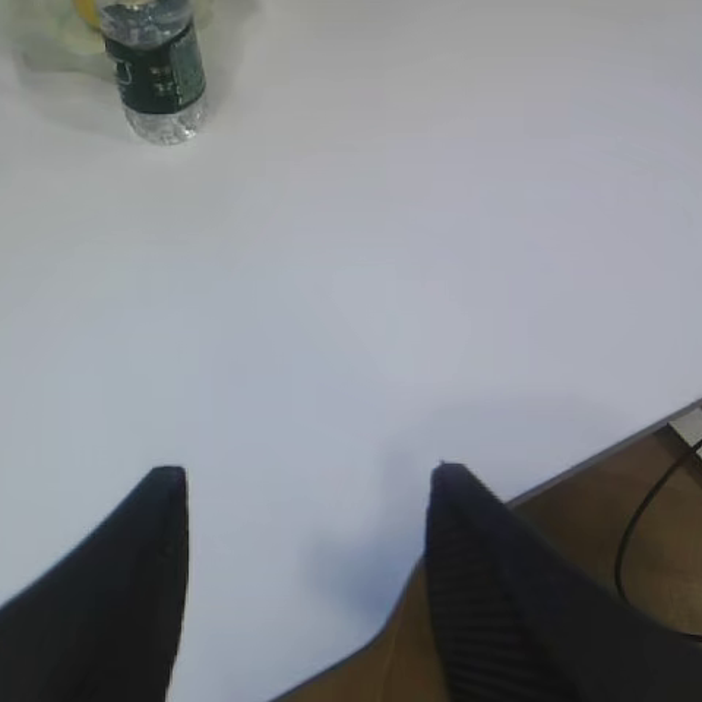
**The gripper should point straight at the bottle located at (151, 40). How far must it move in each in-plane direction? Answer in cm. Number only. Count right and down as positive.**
(-9.2, -7.8)

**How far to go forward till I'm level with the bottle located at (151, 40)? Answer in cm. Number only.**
37.7

